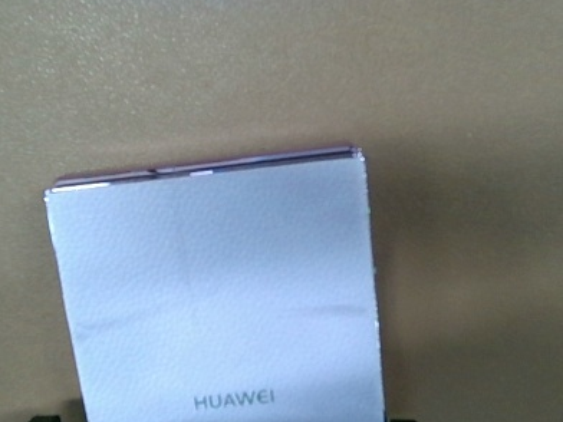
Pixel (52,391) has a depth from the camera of 6 inches.
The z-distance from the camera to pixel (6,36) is 5 inches.
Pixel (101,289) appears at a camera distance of 5 inches.
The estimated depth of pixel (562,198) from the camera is 6 inches.
